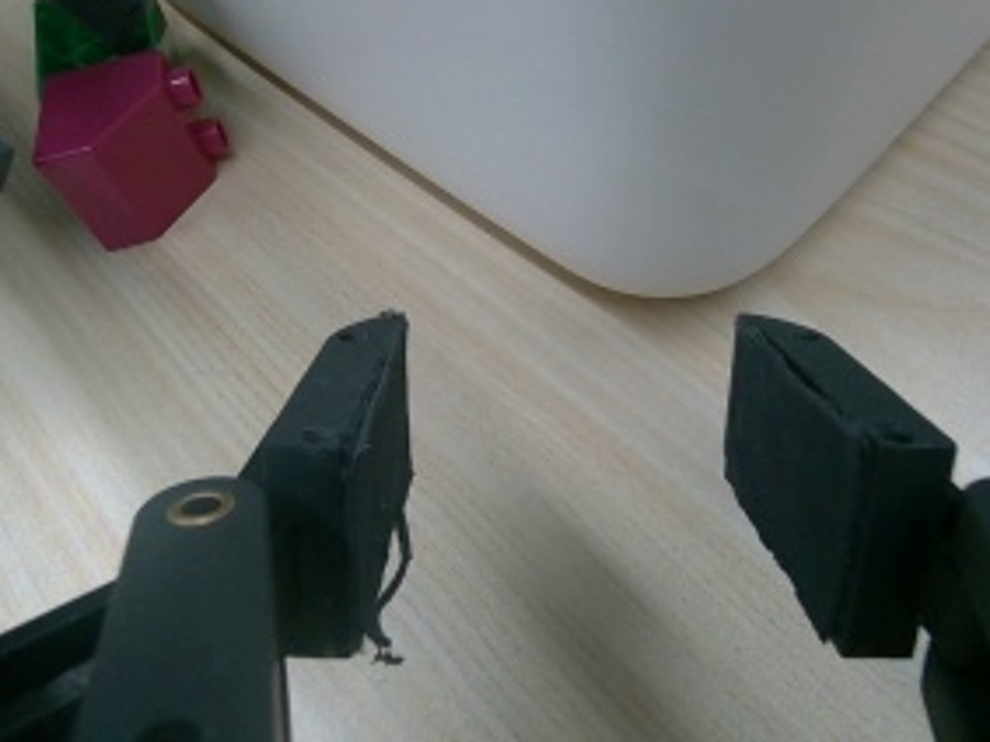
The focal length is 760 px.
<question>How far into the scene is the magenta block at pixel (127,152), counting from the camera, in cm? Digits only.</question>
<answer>17.5</answer>
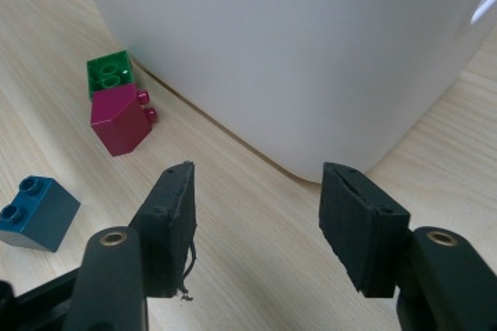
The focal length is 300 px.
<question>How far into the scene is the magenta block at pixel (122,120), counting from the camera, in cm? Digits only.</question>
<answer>18.5</answer>
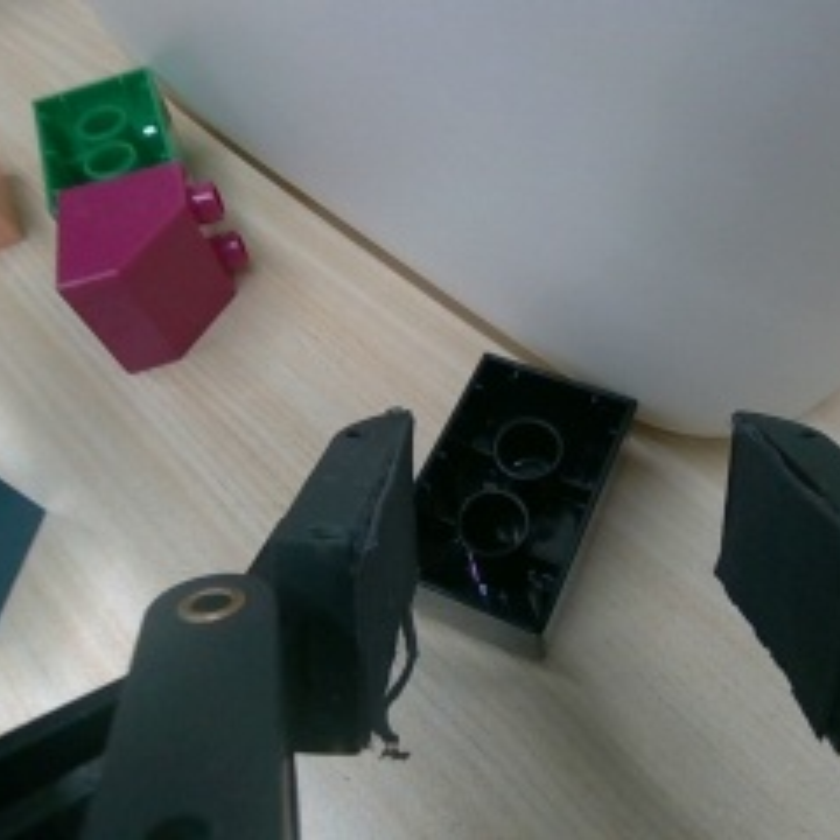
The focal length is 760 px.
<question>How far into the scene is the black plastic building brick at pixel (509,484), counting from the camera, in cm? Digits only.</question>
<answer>13.9</answer>
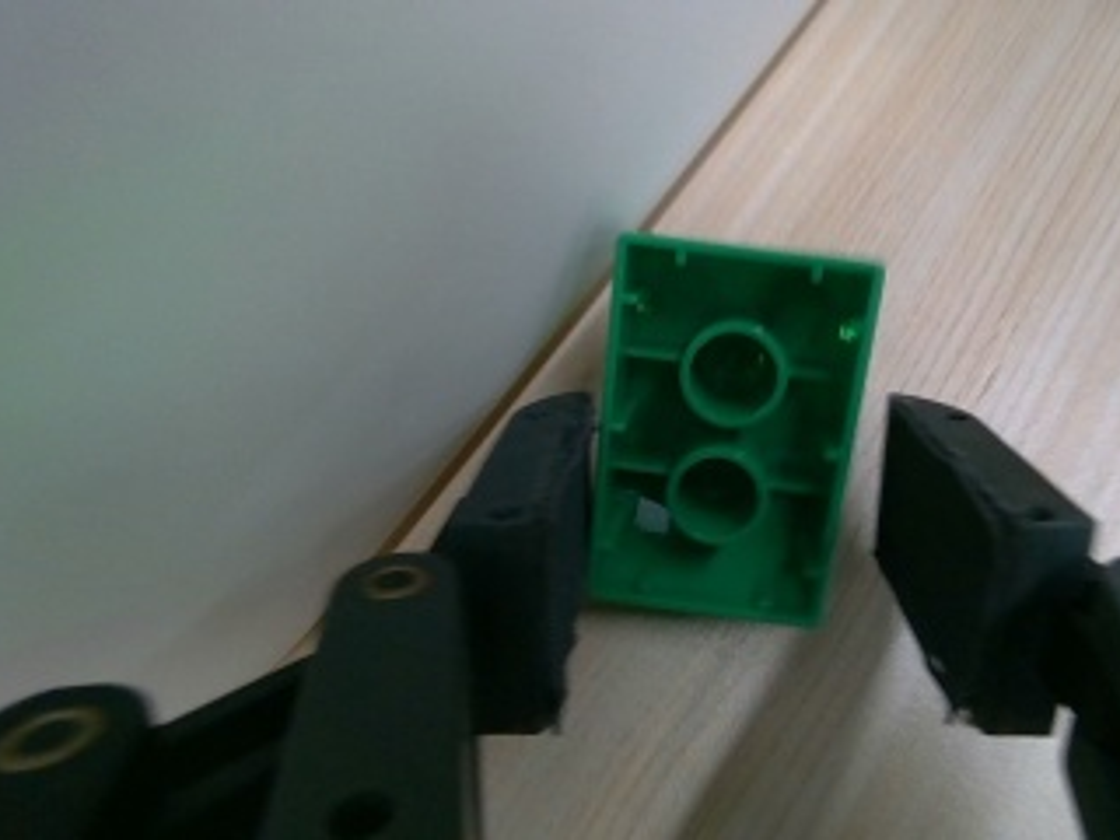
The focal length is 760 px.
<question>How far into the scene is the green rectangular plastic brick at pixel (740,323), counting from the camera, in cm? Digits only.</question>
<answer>8.8</answer>
